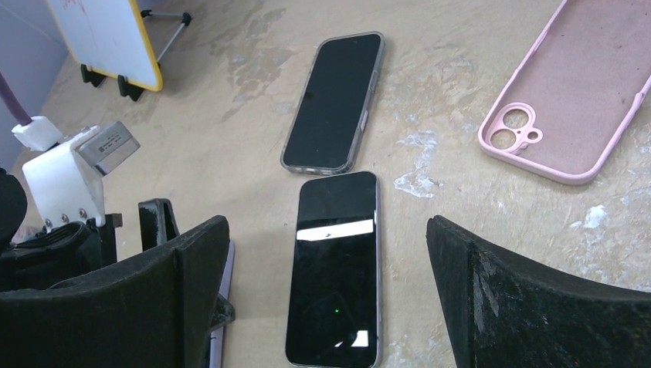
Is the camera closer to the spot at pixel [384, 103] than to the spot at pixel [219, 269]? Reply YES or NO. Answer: NO
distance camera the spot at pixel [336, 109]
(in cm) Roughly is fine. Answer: 31 cm
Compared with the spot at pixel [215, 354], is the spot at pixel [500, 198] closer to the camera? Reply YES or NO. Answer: YES
